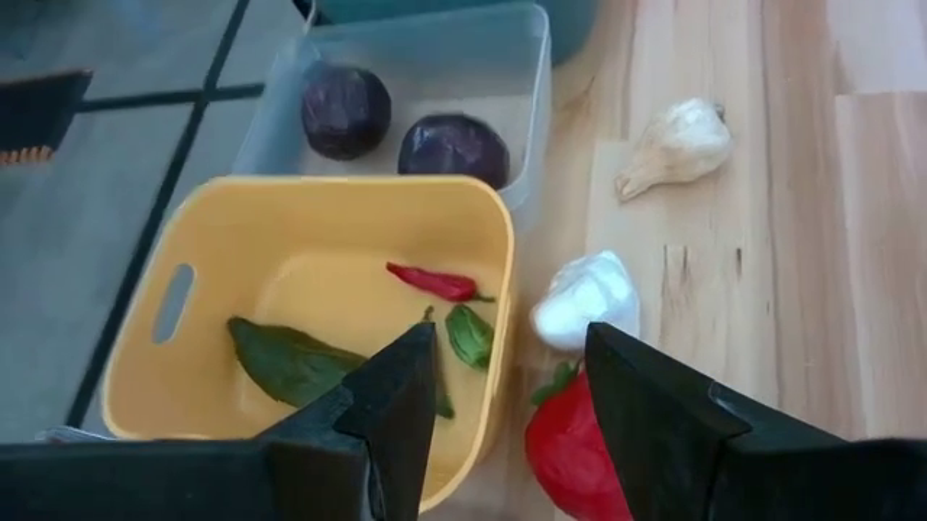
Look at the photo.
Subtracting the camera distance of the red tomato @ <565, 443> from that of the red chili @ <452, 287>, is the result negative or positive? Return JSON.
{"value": "positive"}

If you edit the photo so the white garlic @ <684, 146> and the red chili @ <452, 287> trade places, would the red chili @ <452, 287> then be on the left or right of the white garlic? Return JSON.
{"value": "right"}

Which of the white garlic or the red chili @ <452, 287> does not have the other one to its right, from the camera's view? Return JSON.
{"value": "the white garlic"}

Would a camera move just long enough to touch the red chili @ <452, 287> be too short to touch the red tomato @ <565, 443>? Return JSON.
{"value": "no"}

